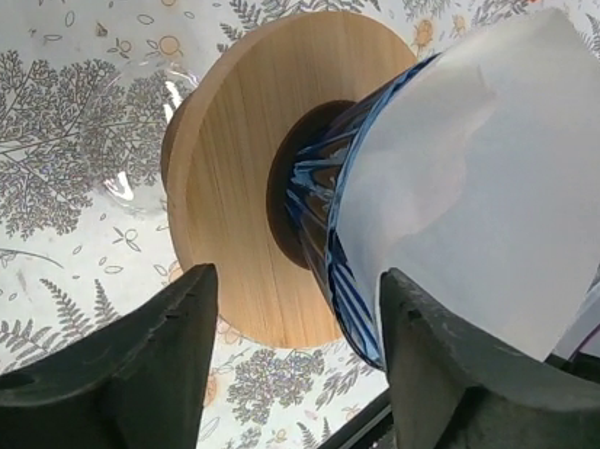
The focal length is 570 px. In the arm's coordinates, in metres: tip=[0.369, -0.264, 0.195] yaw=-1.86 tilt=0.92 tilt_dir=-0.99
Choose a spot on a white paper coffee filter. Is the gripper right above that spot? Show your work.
White paper coffee filter: at (480, 191)
Where the gripper would land: (295, 276)
Offset right in the image ≈ 0.036 m
Offset up in the image ≈ 0.023 m
Image right, in the arm's axes = (cos(yaw), sin(yaw)) = (cos(-1.86), sin(-1.86)) = (-0.285, -0.958)
Image up, in the arm's axes = (-sin(yaw), cos(yaw)) = (0.958, -0.285)
Move = offset right × image right + offset up × image up = 0.036 × (-0.285, -0.958) + 0.023 × (0.958, -0.285) = (0.012, -0.041) m
New position = tip + move = (0.369, -0.264) + (0.012, -0.041) = (0.381, -0.305) m
Distance to move = √(0.012² + (-0.041)²) = 0.043 m
Lined up (within 0.02 m)? 0.043 ≥ 0.02, so no
